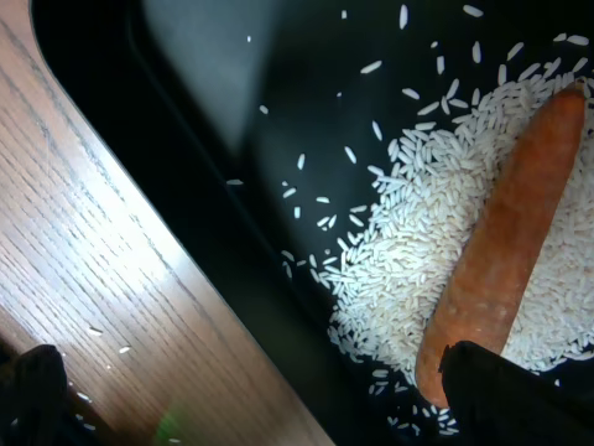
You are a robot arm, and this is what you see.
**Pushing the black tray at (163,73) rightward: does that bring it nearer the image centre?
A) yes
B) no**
A

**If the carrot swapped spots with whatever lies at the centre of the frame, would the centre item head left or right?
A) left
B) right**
B

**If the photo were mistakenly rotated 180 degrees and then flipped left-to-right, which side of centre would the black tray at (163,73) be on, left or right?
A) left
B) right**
A

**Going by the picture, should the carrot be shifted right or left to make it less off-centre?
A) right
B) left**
B

